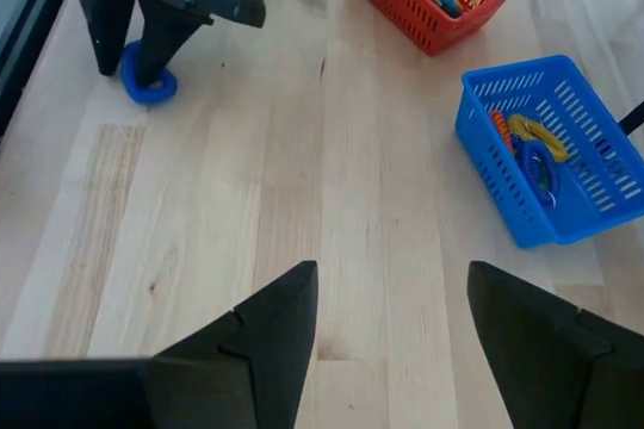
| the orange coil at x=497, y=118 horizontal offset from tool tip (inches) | 3.9 to the right |
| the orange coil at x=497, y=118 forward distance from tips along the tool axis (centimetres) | 22.8 |
